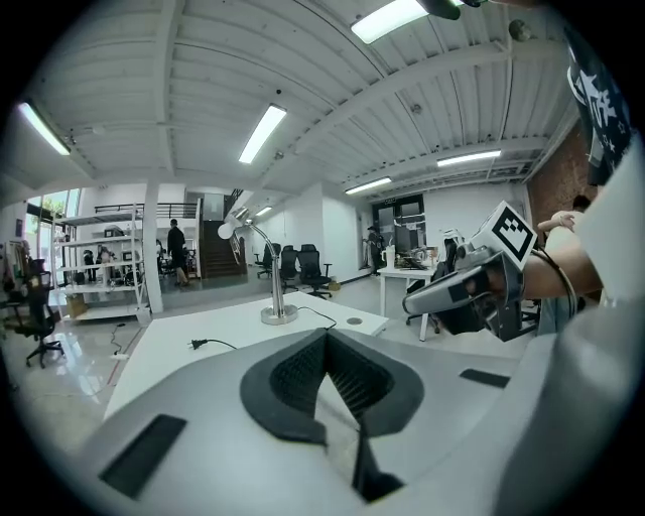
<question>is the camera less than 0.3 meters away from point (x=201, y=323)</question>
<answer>no</answer>
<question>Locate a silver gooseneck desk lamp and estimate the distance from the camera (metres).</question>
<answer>(x=277, y=292), 0.58 meters</answer>
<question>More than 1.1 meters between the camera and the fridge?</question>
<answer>not in view</answer>
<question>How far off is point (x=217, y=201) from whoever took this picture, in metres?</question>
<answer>4.67 meters</answer>
